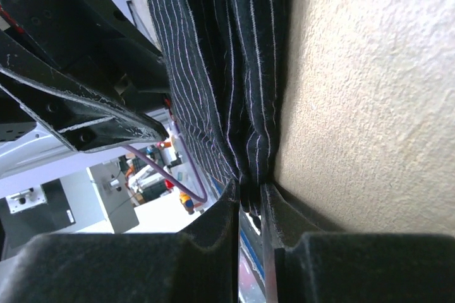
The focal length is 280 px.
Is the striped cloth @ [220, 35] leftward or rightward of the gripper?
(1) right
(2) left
2
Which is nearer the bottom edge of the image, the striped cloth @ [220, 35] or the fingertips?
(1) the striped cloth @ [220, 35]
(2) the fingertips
2
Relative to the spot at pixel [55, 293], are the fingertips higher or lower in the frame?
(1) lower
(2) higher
2
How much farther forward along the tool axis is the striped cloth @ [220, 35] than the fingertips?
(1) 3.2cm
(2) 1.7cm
2
